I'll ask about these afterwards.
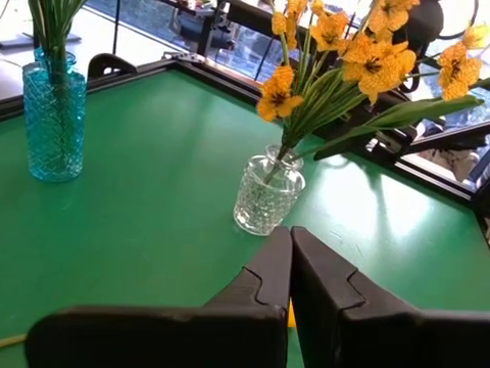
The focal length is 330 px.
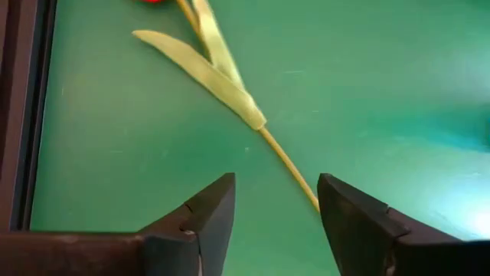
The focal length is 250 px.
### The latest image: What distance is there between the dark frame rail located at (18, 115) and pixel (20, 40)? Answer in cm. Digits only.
4.6

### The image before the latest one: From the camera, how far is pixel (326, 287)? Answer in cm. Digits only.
6.6

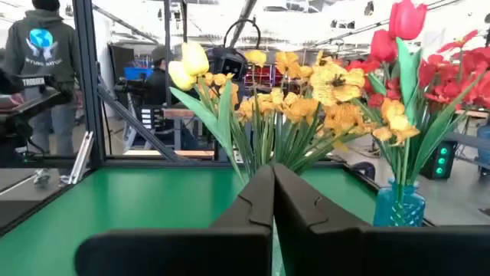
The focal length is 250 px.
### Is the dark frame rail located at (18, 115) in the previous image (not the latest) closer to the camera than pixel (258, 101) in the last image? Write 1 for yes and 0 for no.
1

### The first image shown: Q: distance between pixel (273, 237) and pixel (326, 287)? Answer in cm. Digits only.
3.2

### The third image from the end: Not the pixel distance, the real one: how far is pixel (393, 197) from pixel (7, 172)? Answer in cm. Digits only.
59.9

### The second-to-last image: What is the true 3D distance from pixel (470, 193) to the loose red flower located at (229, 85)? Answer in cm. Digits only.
25.7

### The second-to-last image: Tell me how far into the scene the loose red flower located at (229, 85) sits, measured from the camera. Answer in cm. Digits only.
17.5

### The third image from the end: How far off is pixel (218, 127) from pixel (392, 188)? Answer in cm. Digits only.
36.2

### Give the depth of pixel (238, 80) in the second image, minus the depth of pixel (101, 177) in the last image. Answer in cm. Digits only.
-48.1

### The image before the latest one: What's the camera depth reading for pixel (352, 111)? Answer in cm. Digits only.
20.5

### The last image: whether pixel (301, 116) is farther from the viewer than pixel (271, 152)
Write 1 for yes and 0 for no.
0

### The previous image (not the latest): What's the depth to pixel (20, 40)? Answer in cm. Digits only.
15.0

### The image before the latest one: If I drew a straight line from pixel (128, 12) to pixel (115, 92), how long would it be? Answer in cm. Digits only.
5.4

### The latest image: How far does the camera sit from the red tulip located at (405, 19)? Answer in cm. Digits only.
27.8

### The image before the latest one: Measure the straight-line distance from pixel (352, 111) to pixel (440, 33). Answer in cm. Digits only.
10.6

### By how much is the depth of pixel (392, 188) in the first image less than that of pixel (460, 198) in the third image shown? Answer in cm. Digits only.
186.4

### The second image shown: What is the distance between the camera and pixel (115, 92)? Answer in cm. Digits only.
16.9

